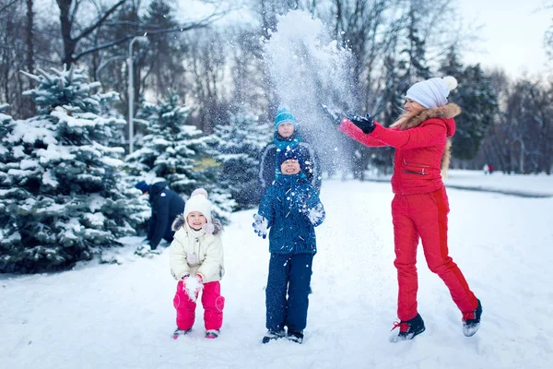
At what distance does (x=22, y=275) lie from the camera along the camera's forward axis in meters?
5.84

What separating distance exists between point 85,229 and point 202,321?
3.05m

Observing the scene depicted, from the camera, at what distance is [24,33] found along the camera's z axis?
1628 centimetres

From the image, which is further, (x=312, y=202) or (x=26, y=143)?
(x=26, y=143)

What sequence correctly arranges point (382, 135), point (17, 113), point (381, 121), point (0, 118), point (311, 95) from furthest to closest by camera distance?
1. point (381, 121)
2. point (17, 113)
3. point (0, 118)
4. point (311, 95)
5. point (382, 135)

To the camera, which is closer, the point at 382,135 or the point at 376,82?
the point at 382,135

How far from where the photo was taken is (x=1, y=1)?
41.3 ft

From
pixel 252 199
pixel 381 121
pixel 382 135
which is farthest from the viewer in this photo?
pixel 381 121

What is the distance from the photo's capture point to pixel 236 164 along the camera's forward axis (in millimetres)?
13953

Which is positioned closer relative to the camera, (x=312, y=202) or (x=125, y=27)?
(x=312, y=202)

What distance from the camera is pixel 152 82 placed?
31.7 m

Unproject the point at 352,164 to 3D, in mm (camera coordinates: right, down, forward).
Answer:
(1174, -306, 6242)

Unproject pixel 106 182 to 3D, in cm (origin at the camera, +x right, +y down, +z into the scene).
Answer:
(-280, -4, 665)

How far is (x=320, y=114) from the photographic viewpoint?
4539mm

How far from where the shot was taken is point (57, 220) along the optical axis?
587cm

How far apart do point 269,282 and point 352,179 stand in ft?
71.9

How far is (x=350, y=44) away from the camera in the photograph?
1784cm

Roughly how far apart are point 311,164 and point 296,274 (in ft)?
3.12

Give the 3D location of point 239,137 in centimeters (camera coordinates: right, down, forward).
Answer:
(-128, -160, 1392)

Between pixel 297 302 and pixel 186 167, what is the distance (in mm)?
6934

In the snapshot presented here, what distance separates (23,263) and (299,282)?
15.2ft

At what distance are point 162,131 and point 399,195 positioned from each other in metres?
7.82

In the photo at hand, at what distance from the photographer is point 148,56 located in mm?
27531
